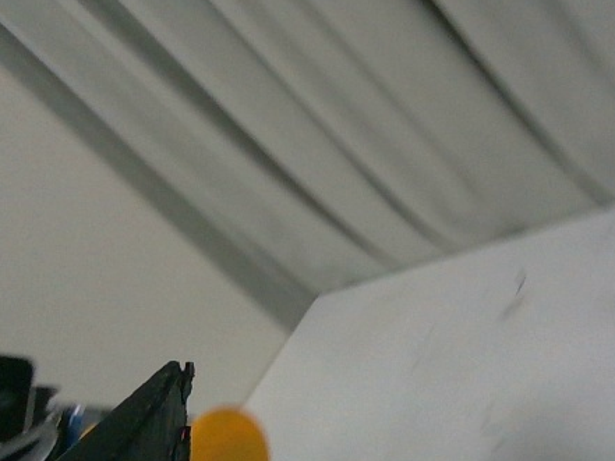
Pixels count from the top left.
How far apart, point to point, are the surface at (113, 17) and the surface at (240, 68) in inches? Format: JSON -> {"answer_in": 7.2}
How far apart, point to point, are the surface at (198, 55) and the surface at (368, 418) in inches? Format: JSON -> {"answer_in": 18.6}
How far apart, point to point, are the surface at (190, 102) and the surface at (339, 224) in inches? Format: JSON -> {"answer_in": 10.3}
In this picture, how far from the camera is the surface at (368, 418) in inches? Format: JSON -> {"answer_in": 25.0}
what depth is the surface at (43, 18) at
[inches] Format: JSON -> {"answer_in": 30.6}
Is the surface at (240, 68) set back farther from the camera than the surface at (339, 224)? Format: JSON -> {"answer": false}
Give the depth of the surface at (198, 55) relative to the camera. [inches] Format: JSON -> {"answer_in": 26.6}
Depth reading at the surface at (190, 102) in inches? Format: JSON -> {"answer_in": 29.6}
